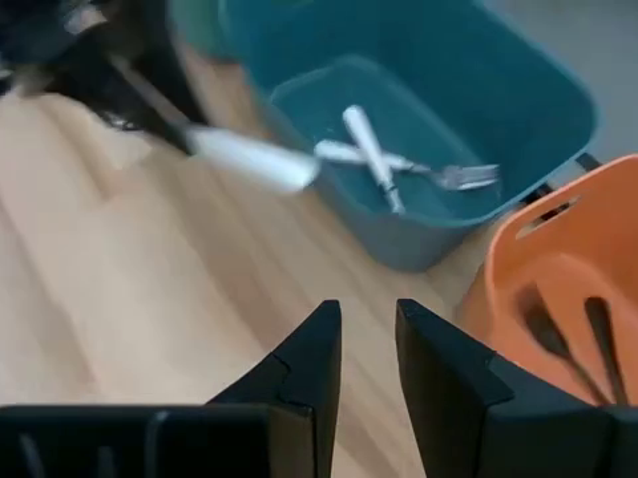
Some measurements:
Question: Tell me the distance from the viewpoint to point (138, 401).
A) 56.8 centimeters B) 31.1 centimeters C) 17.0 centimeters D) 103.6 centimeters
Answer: B)

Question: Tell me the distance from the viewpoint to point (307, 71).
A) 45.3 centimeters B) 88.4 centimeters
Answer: A)

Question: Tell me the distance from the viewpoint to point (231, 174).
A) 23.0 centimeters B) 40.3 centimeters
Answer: B)

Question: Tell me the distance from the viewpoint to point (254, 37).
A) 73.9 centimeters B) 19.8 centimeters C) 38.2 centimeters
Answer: C)

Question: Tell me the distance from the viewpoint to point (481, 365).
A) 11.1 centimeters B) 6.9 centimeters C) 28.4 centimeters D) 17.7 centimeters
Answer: B)

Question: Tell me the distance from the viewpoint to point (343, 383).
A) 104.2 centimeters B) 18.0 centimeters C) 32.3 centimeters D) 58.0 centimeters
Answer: C)

